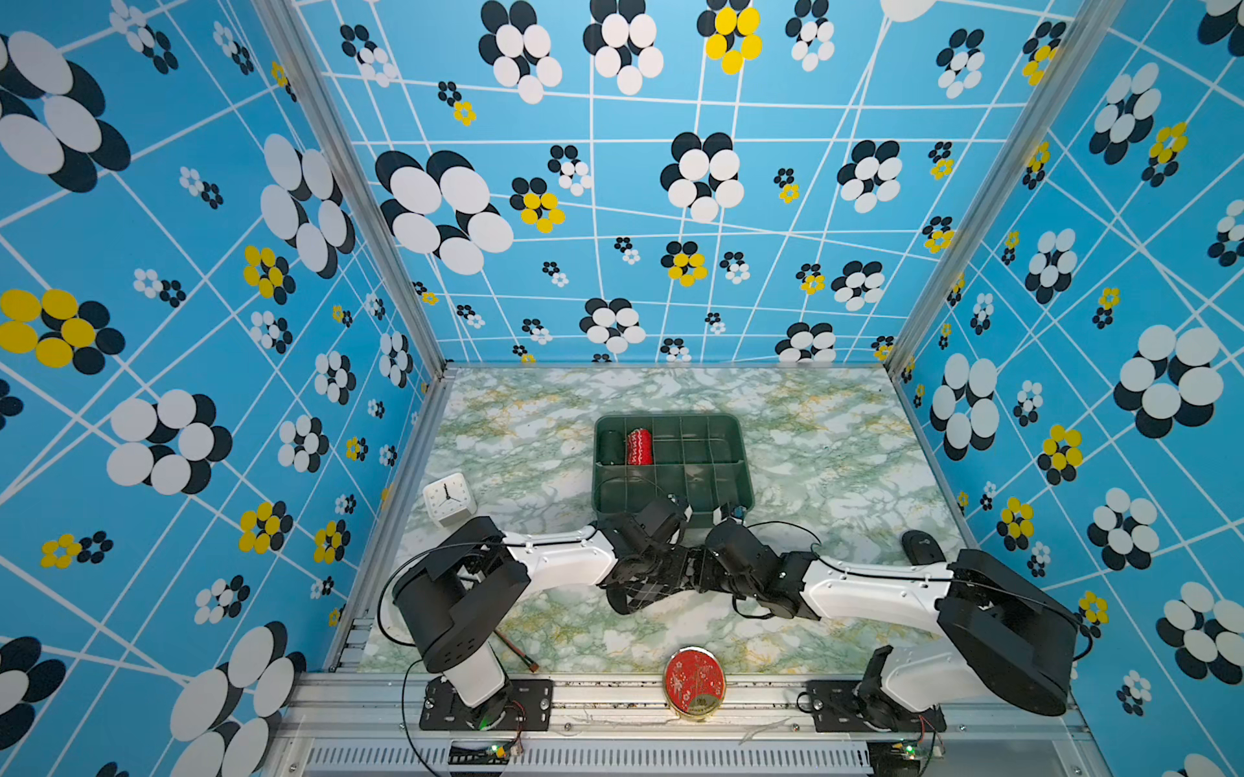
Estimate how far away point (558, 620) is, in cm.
83.7
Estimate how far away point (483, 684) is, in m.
0.61
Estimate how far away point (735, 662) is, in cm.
79.4
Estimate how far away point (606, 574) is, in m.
0.63
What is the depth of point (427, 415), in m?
1.18
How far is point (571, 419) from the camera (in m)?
1.12
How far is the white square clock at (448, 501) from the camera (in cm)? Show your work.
Real span ≈ 9.7 cm
Opposite edges: (425, 510), (472, 492)
Apparent span = √((472 − 425)² + (510 − 492)²) = 50 px
Focal length ≈ 480 px
Depth = focal length × real span ÷ apparent span = 480 × 9.7 ÷ 50 = 93.1 cm
